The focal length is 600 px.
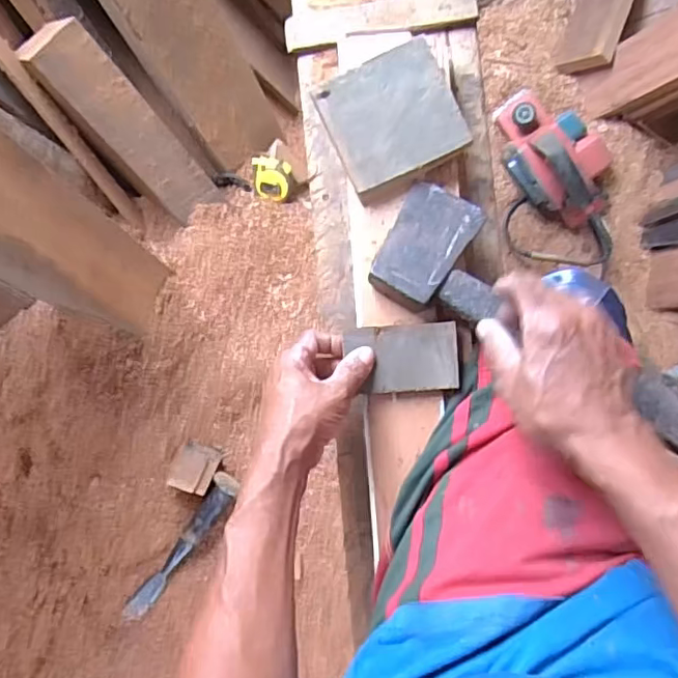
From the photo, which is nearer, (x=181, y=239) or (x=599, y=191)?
(x=181, y=239)

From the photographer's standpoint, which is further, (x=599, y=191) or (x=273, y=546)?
(x=599, y=191)

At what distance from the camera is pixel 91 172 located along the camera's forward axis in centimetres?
84.9

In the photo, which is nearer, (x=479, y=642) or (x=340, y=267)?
(x=479, y=642)

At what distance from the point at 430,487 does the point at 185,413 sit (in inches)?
17.76

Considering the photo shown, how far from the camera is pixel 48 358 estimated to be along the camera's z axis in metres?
0.747

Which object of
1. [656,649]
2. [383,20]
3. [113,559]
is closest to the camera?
[656,649]

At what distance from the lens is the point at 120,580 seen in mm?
794

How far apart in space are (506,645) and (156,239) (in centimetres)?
74.3

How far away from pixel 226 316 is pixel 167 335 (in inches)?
3.38

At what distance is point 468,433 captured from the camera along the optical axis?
0.515 metres

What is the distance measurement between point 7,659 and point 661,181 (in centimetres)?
124.1

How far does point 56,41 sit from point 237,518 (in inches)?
25.12

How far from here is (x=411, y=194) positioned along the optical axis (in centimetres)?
54.5

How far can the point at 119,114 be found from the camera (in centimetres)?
79.6

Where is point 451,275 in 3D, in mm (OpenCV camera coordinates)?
(97, -55, 516)

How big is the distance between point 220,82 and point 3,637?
31.16 inches

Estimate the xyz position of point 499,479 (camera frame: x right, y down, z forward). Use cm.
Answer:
(12.5, 11.0, 46.9)

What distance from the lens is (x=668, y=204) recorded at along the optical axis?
1.030 meters

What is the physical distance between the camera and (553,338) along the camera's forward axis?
0.398m

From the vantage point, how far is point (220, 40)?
0.875 meters

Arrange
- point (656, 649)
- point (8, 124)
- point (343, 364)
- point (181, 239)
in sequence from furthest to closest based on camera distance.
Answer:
point (181, 239) > point (8, 124) > point (343, 364) > point (656, 649)

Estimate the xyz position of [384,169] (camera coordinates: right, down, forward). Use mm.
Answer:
(40, -151, 532)
